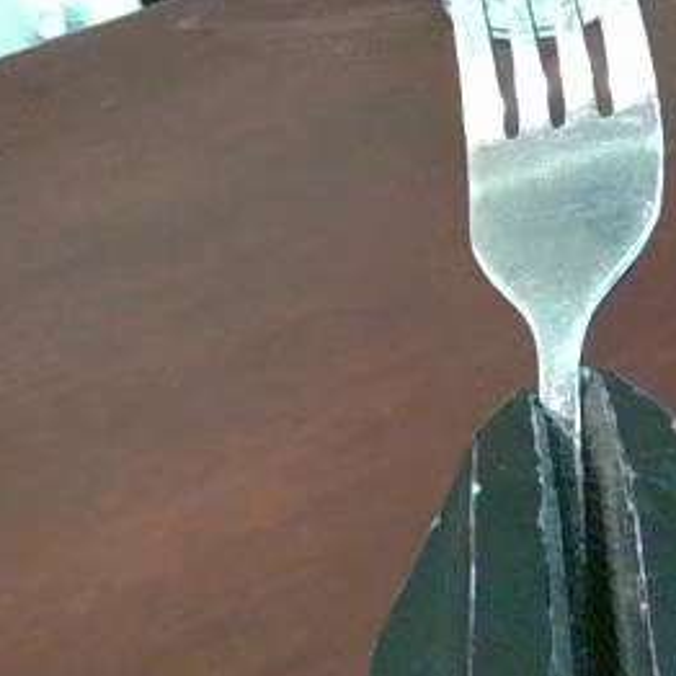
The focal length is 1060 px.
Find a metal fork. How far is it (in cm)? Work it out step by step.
Position in the image: (566, 194)
Endpoints: (465, 135), (658, 116)
Apparent size = sqrt((658 - 465)^2 + (135 - 116)^2) = 194 px
Physical size ≈ 2.5 cm
Distance from the camera = focal length * physical size / apparent size = 1060 * 2.5 / 194 = 13.7 cm
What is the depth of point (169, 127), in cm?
39.9
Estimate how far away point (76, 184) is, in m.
0.38
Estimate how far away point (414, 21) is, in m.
0.43
